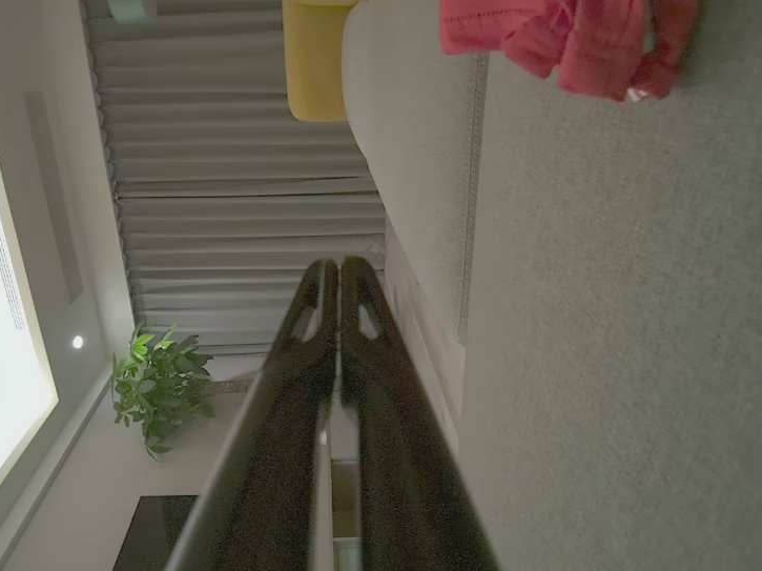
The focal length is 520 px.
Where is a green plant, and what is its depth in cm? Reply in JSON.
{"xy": [159, 388], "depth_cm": 327.6}
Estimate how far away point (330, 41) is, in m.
2.649
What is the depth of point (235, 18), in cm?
342.1
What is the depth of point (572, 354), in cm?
23.4
